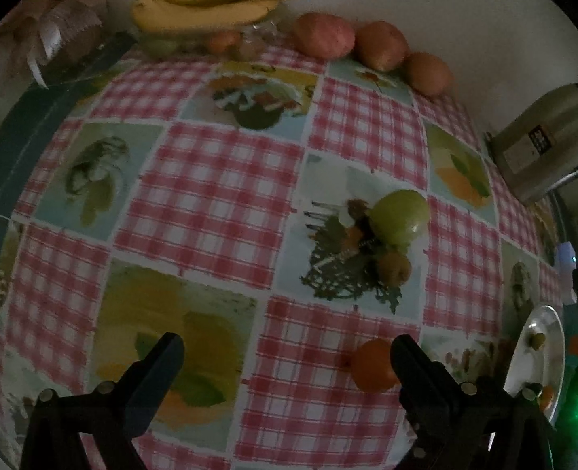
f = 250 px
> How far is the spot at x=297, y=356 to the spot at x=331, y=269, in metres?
Somewhere around 0.064 m.
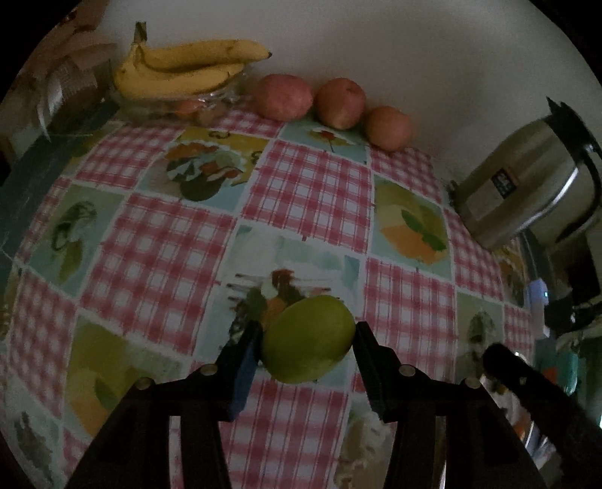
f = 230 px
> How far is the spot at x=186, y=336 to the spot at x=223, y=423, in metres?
Somewhere around 0.071 m.
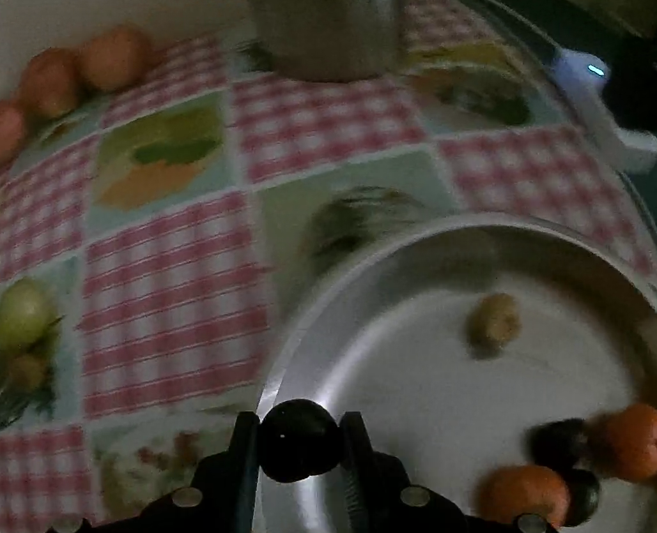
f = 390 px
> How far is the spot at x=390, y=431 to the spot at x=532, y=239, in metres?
Somewhere around 0.117 m.
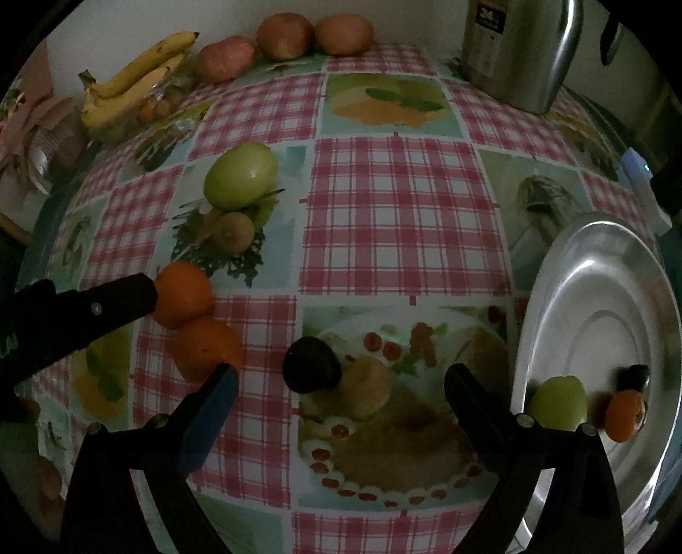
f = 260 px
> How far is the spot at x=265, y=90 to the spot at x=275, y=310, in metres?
Somewhere around 0.237 m.
